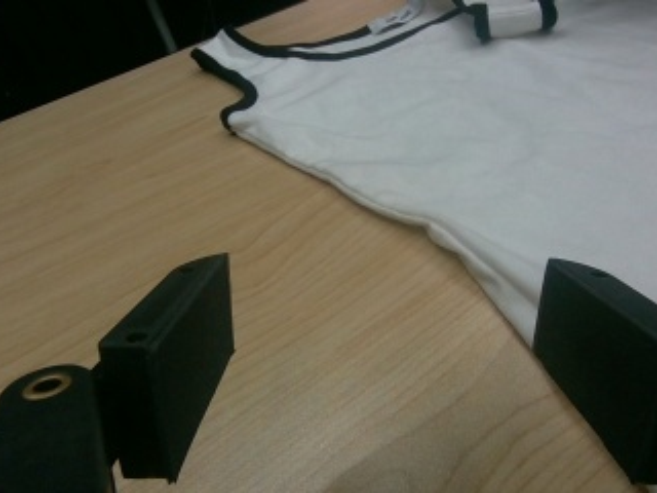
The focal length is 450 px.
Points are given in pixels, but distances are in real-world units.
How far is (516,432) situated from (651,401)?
56 millimetres

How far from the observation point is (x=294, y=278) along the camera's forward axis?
0.180 metres

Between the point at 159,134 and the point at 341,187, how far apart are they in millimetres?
175

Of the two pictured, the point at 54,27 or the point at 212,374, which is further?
the point at 54,27

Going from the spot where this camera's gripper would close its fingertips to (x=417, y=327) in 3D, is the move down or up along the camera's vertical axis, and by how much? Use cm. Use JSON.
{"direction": "down", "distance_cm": 2.0}

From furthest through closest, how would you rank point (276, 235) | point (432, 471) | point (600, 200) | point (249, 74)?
point (249, 74)
point (276, 235)
point (600, 200)
point (432, 471)

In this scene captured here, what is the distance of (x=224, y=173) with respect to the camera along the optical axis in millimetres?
257

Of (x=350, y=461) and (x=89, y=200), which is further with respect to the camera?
(x=89, y=200)

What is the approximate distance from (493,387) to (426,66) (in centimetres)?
23.3

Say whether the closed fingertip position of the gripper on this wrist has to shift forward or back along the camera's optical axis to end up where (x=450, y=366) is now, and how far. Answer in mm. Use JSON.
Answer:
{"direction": "forward", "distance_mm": 22}

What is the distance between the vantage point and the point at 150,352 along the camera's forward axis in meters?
0.066

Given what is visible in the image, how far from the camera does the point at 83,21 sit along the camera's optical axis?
1.488 meters

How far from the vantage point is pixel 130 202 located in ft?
0.843

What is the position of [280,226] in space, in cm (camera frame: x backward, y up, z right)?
(-20.7, 0.9, -2.2)

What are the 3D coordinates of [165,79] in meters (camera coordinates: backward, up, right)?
(-0.414, 0.154, -0.150)

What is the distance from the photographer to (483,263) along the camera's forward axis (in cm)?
15.8

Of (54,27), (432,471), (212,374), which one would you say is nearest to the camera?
(212,374)

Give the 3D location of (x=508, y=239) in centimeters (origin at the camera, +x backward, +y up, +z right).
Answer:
(-16.5, 0.3, 6.7)

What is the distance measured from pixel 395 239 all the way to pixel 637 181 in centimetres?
9.8

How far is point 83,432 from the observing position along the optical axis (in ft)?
0.178

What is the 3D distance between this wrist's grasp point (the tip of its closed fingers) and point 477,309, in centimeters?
5.3

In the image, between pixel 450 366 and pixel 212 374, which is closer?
pixel 212 374

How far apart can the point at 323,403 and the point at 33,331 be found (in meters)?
0.138

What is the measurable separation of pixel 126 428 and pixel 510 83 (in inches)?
10.20

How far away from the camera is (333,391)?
0.139 metres

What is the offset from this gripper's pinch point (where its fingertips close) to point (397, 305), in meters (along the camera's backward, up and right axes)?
(-0.045, -0.013, 0.012)

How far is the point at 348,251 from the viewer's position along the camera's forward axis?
0.604 ft
